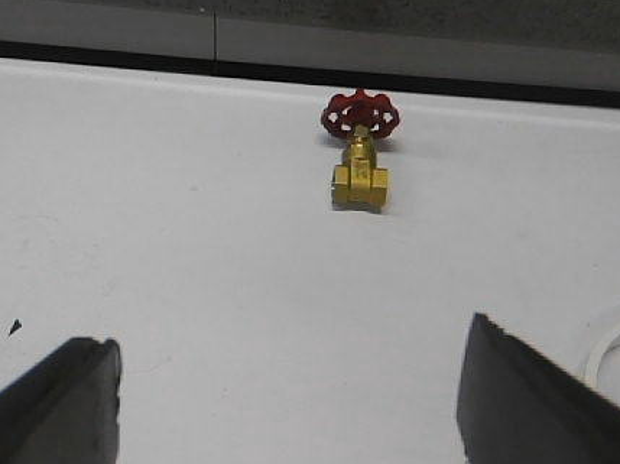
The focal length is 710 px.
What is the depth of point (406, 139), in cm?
50.3
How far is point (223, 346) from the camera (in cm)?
38.4
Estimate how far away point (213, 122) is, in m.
0.501
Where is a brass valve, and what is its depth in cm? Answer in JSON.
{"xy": [357, 117], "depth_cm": 47.3}
